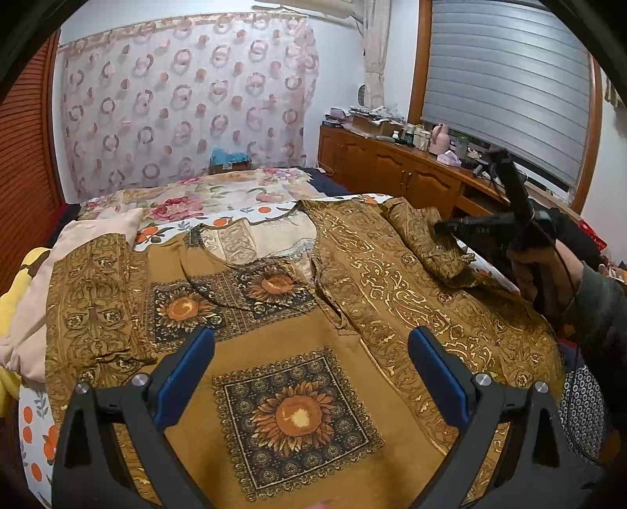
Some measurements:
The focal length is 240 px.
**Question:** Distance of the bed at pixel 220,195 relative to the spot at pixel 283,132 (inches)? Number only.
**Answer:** 47.7

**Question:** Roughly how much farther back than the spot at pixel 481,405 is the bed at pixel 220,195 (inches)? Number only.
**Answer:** 42.0

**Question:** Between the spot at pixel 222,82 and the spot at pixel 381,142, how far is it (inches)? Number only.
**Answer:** 54.1

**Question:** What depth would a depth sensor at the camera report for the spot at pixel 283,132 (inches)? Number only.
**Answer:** 77.6

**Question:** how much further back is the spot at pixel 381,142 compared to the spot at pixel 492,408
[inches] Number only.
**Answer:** 59.5

